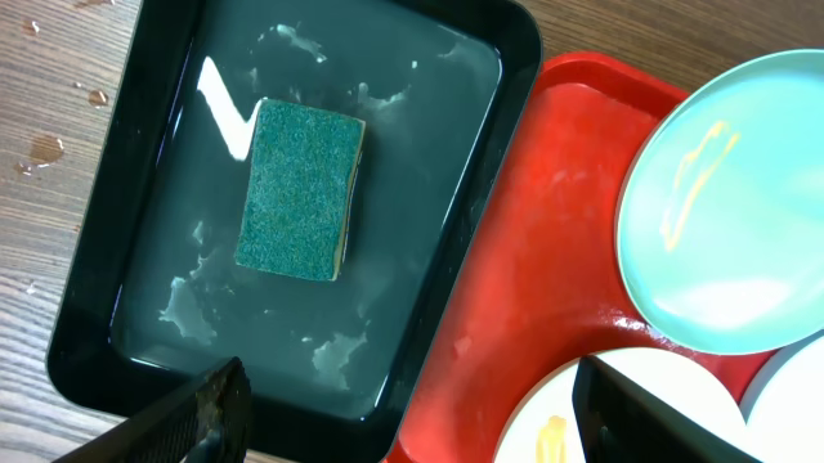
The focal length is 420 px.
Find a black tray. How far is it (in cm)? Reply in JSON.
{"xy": [425, 64], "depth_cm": 24.2}
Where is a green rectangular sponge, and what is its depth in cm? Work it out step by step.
Position in the image: (307, 140)
Edges: (285, 274), (312, 108)
Apparent size = √((312 - 285)² + (274 - 108)²) = 168 px
Real size ≈ 8.9 cm
Distance from the camera = focal length · real size / apparent size = 420 · 8.9 / 168 = 22.2 cm
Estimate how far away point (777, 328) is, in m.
0.279
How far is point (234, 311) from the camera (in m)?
0.254
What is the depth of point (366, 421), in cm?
26.9
